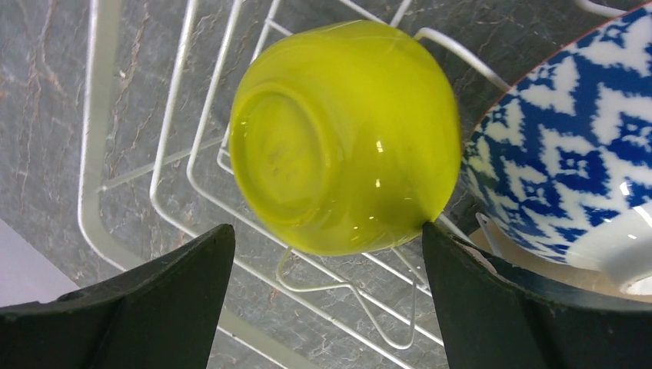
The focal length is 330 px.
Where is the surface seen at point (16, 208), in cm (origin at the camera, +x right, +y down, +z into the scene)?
(-35.9, 2.7, 37.5)

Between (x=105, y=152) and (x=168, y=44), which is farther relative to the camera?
(x=105, y=152)

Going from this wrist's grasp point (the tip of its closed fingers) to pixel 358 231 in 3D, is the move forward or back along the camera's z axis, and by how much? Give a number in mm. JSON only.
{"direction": "back", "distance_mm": 20}

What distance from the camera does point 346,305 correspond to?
29.7 cm

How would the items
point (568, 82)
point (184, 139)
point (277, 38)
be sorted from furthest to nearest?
point (184, 139)
point (277, 38)
point (568, 82)

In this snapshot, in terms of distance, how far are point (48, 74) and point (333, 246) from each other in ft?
0.959

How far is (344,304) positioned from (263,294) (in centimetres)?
8.2

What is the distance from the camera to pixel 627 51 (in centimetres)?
8.4

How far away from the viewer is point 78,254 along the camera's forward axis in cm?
38.4

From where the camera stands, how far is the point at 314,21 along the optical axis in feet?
0.635

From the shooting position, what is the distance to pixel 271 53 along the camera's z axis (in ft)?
0.437

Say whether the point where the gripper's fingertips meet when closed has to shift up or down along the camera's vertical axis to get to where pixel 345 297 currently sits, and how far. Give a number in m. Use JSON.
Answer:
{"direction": "down", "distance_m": 0.080}

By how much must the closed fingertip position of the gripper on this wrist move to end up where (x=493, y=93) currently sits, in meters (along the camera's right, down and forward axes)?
(0.093, -0.070, 0.036)

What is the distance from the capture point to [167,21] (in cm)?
22.0

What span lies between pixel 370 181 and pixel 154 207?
26.1 cm

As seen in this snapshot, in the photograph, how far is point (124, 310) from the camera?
6.8 cm

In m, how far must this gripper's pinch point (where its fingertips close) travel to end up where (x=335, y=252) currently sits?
0.014

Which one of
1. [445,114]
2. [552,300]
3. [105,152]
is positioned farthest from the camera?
[105,152]

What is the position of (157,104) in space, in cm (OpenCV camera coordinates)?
(-13.3, -6.2, 25.3)

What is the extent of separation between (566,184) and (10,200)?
510mm

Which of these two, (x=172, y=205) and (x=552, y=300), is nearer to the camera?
(x=552, y=300)

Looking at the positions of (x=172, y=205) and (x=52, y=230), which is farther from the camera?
(x=52, y=230)

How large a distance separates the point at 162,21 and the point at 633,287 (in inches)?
10.95

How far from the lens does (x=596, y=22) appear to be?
0.158m

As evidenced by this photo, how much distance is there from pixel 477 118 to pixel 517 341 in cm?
14.9

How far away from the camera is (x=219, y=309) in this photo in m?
0.125

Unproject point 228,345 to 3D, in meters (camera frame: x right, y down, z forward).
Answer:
(-0.119, 0.187, 0.385)
